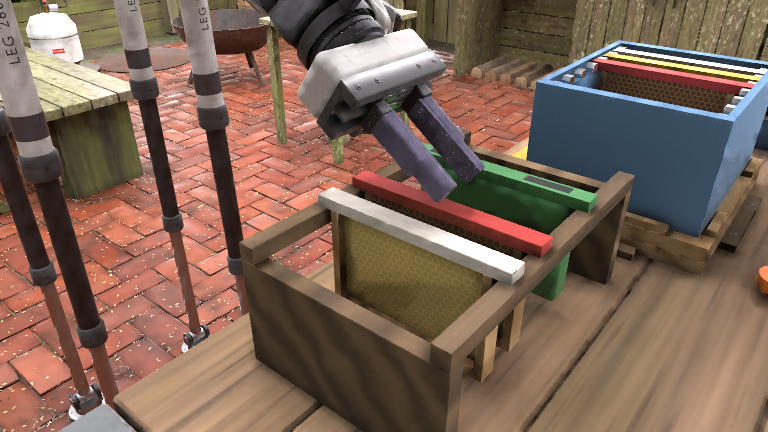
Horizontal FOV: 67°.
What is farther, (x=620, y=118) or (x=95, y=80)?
(x=95, y=80)

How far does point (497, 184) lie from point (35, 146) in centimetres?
75.1

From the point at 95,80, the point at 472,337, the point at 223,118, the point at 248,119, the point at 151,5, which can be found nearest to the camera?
the point at 472,337

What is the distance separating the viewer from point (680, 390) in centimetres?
45.6

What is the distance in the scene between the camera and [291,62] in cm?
440.9

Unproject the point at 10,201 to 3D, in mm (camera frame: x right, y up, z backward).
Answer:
(-745, 29, -1163)

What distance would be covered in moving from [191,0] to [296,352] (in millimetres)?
788

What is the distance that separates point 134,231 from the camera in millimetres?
2258

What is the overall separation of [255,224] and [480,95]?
1.975 m

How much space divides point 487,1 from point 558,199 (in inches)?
153.85

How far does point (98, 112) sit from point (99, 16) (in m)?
2.840

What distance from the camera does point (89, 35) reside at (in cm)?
474.0

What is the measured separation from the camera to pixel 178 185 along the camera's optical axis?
2.603m

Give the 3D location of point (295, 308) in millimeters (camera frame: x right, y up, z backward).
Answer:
(-63, -66, -415)

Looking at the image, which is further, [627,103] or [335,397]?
[627,103]

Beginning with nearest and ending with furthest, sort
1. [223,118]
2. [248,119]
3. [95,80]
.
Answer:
[223,118], [95,80], [248,119]

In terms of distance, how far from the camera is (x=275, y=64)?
2.811 m

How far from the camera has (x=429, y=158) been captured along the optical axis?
42.5 cm

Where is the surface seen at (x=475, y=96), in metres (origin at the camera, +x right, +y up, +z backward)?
(0.581, 0.759, -3.704)

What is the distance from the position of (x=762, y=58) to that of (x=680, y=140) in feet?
9.361

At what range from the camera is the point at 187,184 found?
2610mm

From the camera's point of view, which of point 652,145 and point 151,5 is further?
point 151,5

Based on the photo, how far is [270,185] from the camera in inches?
102.47
